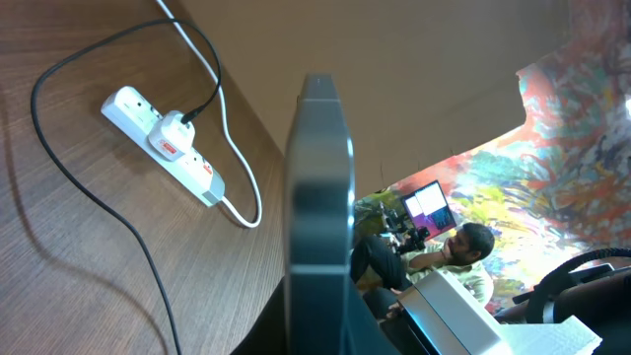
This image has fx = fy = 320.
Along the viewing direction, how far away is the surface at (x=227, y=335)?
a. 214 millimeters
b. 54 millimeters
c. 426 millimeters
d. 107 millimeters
c.
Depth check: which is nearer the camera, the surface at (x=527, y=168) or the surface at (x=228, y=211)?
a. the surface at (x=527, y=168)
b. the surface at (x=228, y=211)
b.
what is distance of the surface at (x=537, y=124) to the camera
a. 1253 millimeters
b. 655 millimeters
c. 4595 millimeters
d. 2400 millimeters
d.
